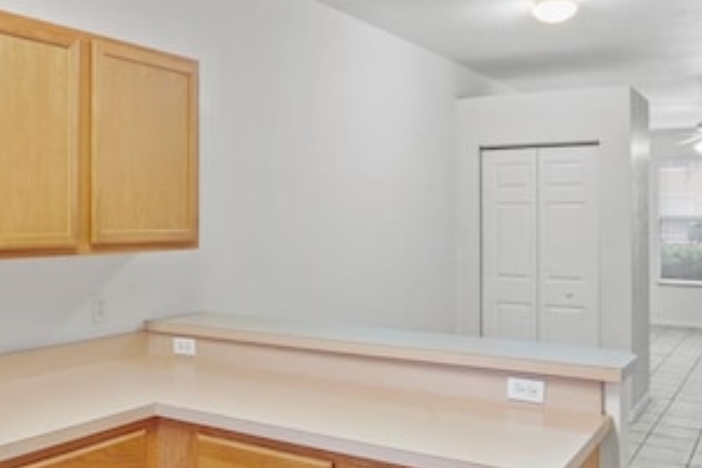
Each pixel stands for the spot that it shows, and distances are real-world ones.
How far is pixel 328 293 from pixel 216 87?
55.3 inches

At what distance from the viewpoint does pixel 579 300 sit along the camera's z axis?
575 centimetres

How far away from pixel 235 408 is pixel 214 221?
1.48 metres

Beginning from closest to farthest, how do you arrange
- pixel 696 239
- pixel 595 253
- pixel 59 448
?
pixel 59 448, pixel 595 253, pixel 696 239

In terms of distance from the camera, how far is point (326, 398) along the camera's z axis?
8.28ft

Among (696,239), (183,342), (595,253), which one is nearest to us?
(183,342)

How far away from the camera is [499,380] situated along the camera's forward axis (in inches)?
96.7

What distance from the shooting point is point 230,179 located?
150 inches

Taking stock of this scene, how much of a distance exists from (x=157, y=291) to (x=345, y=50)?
82.9 inches

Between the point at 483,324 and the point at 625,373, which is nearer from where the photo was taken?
the point at 625,373

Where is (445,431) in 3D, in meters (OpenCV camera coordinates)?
(0.25, 0.53, 2.15)

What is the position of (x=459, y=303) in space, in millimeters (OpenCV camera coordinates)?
(804, 530, 6167)

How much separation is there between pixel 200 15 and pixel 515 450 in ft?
8.19

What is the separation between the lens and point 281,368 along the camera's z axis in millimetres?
2917

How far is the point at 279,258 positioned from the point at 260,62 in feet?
3.23

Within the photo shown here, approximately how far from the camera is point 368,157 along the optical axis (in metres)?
5.02

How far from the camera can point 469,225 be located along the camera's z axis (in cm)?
618

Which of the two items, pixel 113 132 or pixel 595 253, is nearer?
pixel 113 132

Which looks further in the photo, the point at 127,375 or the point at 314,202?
the point at 314,202

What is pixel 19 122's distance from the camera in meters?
2.34

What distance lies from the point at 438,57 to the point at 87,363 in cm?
386

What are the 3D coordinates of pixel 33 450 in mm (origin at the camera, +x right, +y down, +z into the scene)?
(-825, 563, 2000)

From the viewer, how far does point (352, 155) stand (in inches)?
191
